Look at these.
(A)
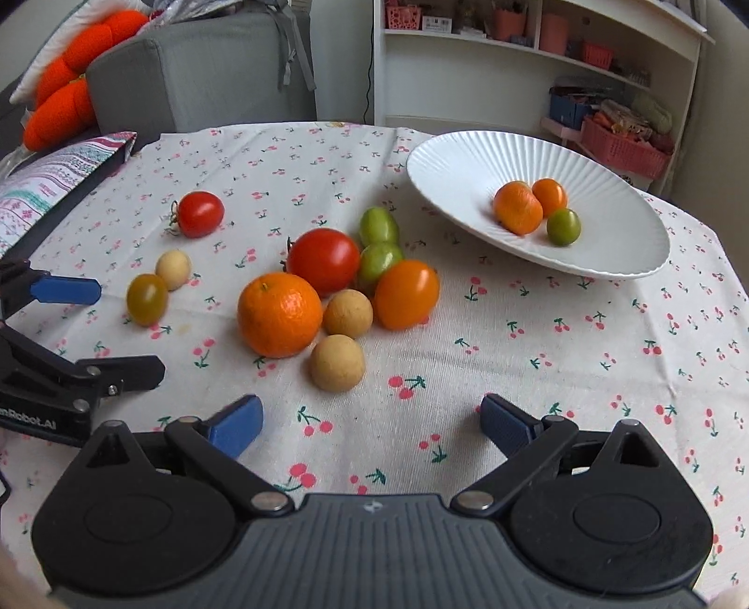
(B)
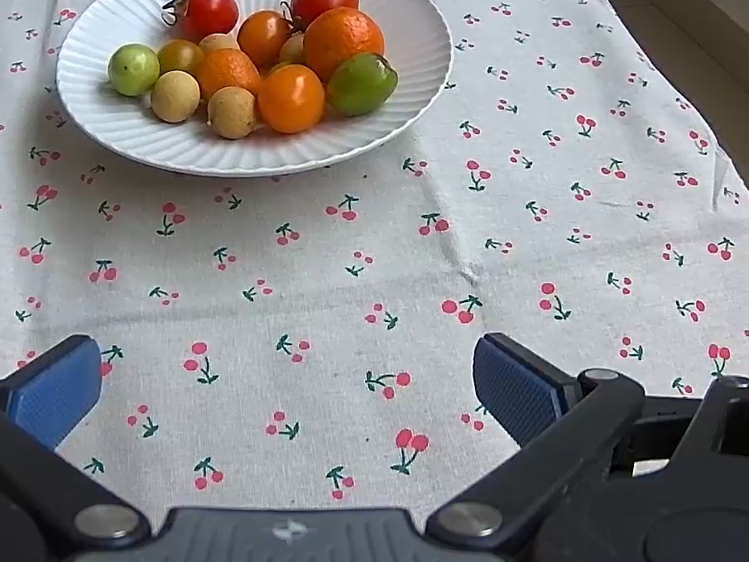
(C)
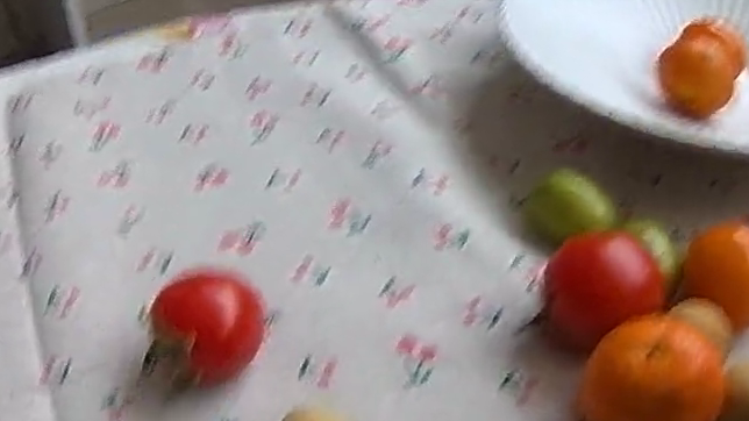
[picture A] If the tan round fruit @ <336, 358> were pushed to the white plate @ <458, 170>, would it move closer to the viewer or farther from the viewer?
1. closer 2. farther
2
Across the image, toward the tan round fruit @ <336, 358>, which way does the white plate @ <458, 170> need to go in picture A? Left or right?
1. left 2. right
1
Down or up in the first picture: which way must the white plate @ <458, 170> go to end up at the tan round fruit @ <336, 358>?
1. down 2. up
1
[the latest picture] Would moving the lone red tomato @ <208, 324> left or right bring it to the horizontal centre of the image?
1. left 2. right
2
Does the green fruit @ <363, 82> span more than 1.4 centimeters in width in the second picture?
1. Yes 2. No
1
